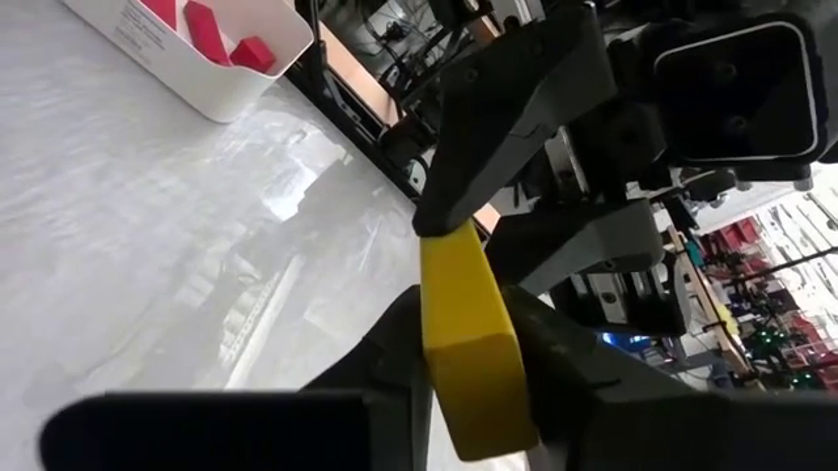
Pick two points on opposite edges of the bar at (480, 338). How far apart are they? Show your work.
Real size: about 1.6 cm
Endpoints: (425, 353), (514, 330)
Size in the image = sqrt((514 - 425)^2 + (353 - 330)^2) = 92 px
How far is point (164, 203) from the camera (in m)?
0.337
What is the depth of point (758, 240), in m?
3.350
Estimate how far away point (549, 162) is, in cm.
17.8
